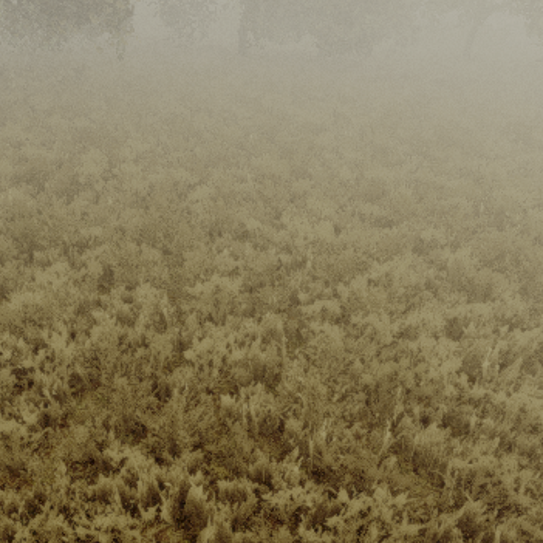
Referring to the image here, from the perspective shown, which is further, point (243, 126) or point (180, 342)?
point (243, 126)

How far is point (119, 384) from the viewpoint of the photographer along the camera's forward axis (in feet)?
13.6

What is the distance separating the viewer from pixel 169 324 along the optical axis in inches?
231

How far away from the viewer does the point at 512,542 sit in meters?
3.70

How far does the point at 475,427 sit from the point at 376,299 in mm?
1707

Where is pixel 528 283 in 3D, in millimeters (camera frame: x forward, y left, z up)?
(7321, -3404, -257)

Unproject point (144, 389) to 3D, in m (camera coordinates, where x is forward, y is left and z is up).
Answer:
(4.43, 1.20, -1.11)

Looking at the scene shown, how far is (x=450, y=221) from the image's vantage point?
8.55m

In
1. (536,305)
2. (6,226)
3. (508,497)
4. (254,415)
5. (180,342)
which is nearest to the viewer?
(508,497)

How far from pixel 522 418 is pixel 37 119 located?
13054 millimetres

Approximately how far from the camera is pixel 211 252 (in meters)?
7.34

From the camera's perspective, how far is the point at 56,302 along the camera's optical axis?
5.41 metres

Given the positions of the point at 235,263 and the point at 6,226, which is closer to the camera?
the point at 235,263

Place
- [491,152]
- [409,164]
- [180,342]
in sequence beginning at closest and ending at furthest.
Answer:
[180,342] < [409,164] < [491,152]

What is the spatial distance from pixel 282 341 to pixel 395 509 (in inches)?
100.0

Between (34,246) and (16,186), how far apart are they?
109 inches

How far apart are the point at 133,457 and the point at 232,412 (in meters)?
1.13

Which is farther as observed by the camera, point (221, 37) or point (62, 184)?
point (221, 37)

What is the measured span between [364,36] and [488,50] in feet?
52.6

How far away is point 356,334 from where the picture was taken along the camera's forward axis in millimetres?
5868

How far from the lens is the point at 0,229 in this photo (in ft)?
24.8

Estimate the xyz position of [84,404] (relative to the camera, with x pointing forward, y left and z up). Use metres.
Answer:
(4.62, 1.88, -1.34)

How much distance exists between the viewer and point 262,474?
3.99 meters
